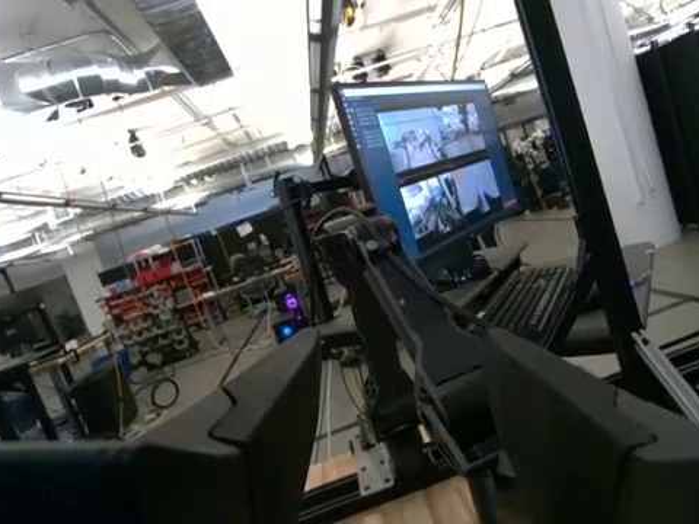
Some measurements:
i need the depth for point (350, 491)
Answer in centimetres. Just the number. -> 69.3
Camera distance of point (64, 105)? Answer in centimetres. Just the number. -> 354.4
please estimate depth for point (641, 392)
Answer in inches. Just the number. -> 26.6
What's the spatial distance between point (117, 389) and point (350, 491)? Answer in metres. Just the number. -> 3.960
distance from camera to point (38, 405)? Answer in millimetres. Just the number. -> 3716
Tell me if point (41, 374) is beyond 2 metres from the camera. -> Yep
